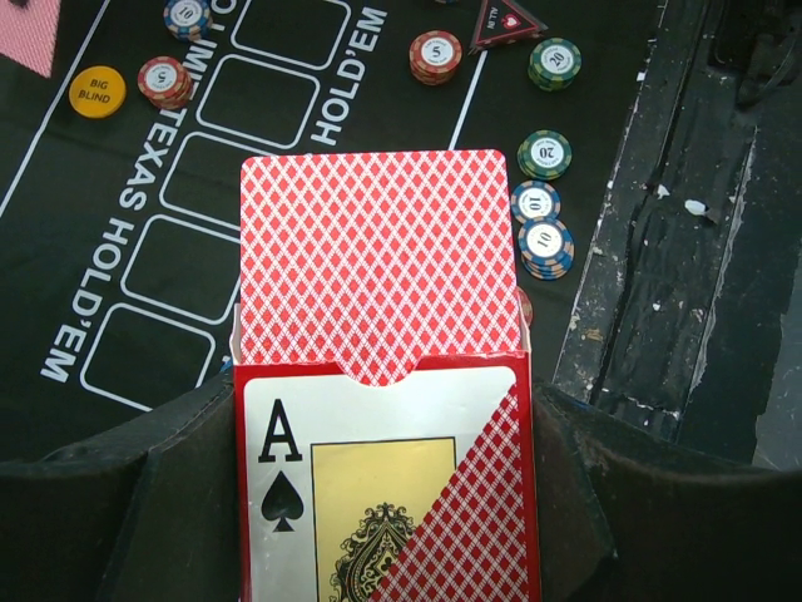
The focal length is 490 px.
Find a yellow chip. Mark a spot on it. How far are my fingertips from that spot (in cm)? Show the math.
Where the fingertips would meet: pixel (385, 365), depth ≈ 14.9 cm
Yellow chip: pixel (98, 87), depth ≈ 42.5 cm
Forward = object depth − fingertip depth = 42.5 − 14.9 = 27.6 cm
Right of the fingertips ≈ -25.5 cm
Down from the fingertips ≈ -20.9 cm
Distance = √(forward² + right² + down²) = √(27.6² + (-25.5)² + (-20.9)²) = 43.0 cm
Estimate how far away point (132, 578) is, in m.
0.068
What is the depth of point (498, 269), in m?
0.113
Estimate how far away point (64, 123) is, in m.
0.423
